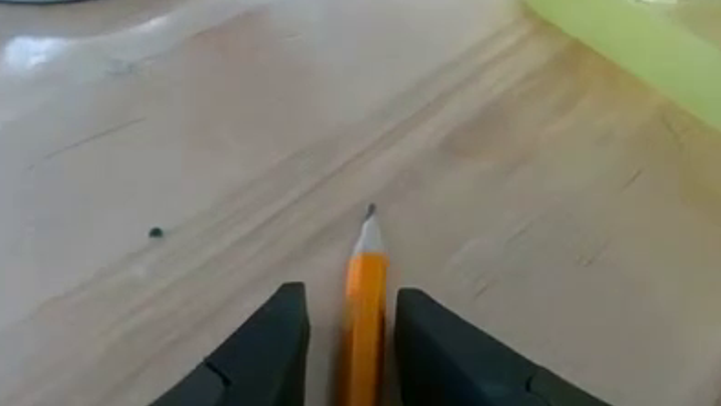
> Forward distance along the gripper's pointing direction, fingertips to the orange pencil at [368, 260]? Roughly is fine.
1 cm
